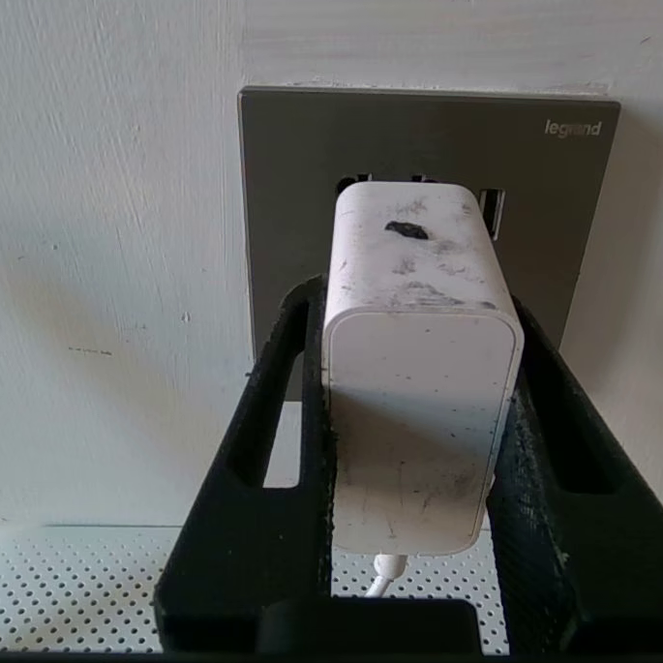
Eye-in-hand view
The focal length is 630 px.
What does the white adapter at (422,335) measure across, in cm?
3 centimeters
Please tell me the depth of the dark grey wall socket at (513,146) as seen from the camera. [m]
0.15 meters
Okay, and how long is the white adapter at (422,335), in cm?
7 centimeters
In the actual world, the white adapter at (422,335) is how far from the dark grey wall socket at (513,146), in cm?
8 centimeters
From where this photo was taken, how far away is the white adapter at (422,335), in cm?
9 centimeters
